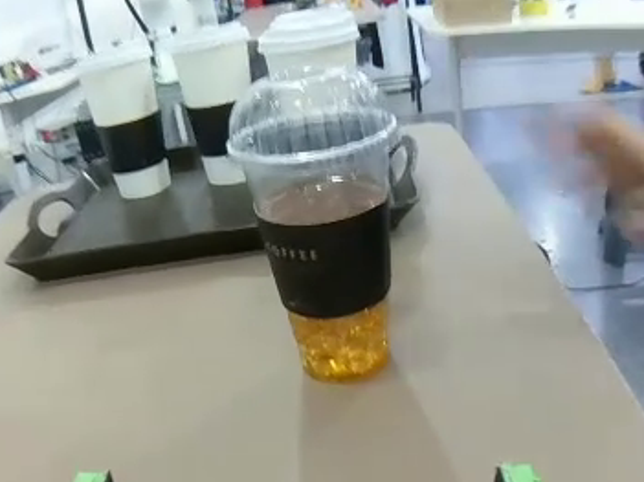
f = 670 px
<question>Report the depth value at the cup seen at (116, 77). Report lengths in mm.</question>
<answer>Around 656 mm</answer>
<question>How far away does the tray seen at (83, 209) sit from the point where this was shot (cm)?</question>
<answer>Around 74.2 cm</answer>
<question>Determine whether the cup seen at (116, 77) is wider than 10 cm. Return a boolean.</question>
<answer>False</answer>
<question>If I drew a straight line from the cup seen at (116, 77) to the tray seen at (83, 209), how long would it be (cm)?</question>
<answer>Around 16.7 cm</answer>
